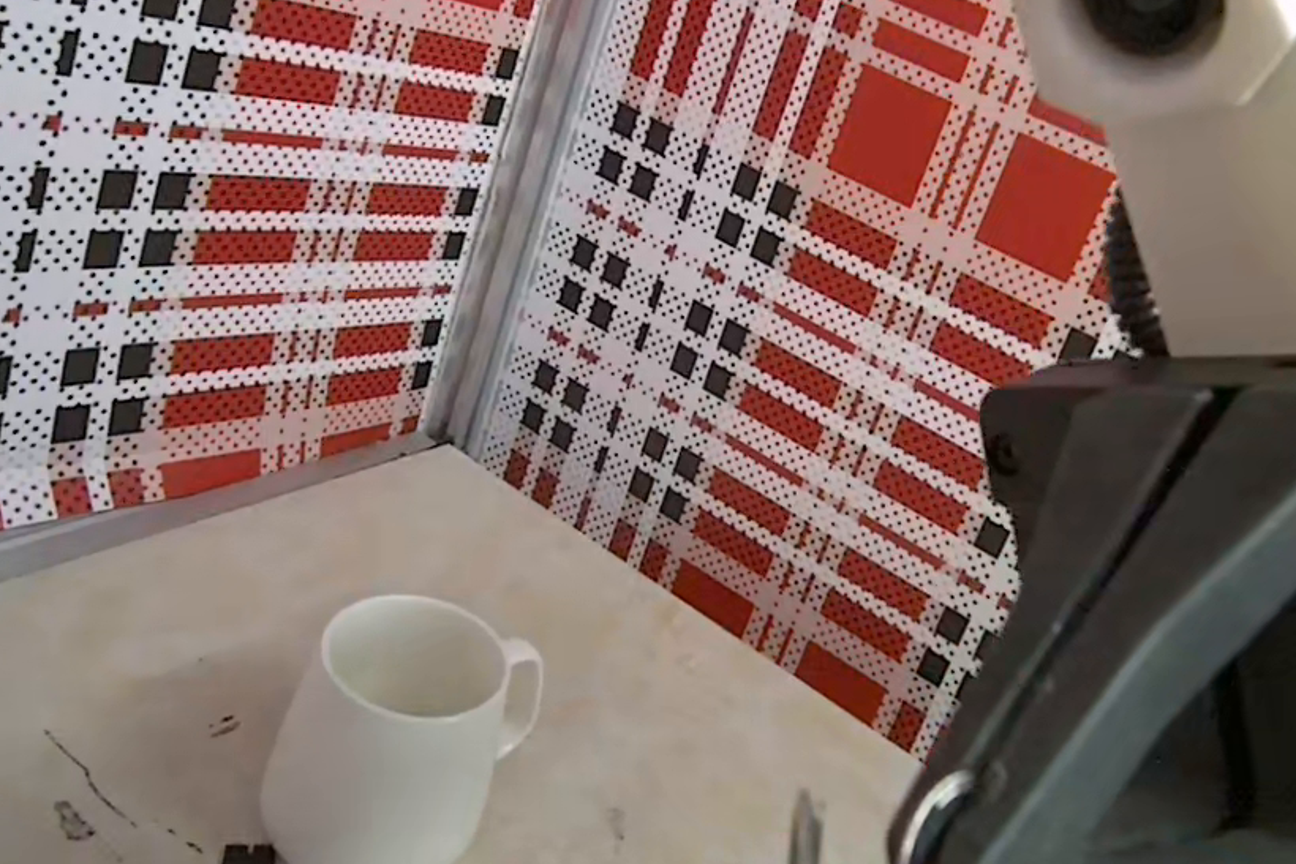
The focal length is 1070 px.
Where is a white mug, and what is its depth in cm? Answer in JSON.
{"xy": [361, 795], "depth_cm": 43.2}
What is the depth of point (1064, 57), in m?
0.143
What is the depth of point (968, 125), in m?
0.693
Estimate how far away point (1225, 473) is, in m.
0.130
